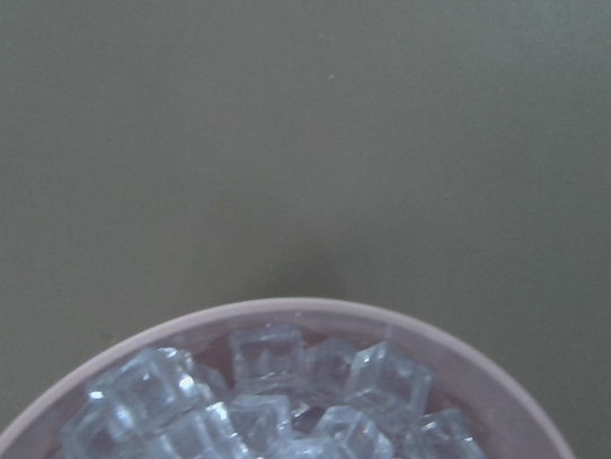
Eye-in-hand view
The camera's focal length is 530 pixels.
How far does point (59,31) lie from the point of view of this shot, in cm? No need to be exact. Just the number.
23
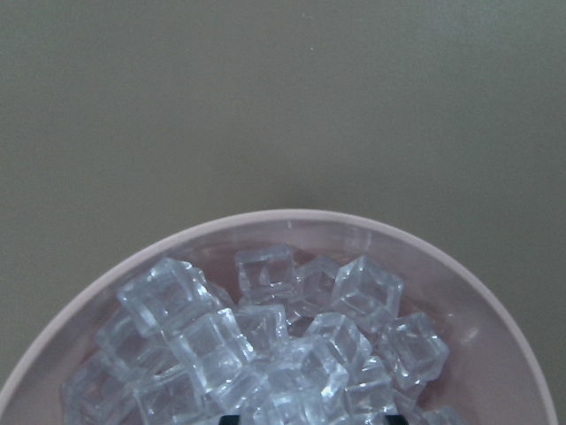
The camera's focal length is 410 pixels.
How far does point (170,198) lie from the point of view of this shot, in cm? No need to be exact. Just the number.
23
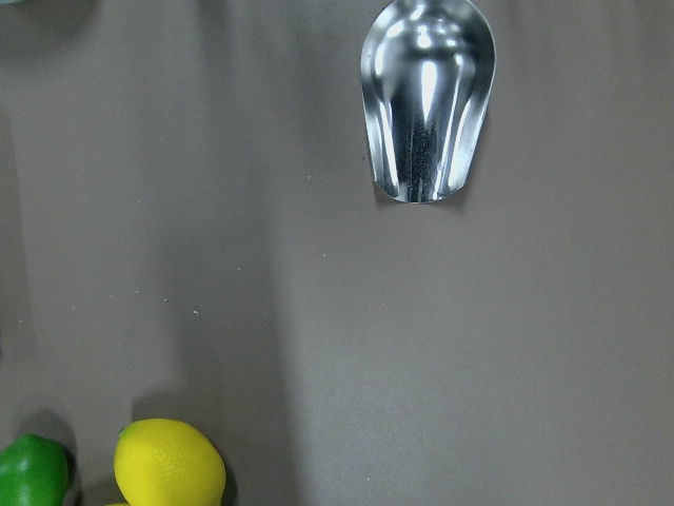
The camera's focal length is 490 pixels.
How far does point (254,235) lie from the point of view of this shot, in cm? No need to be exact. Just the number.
39
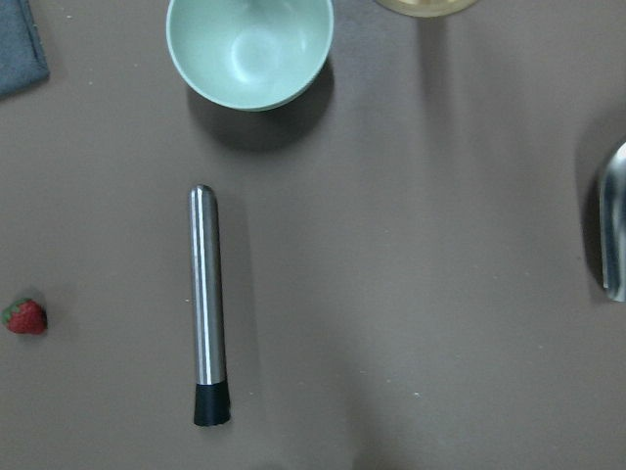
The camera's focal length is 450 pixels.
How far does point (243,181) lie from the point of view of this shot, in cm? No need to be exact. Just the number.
41
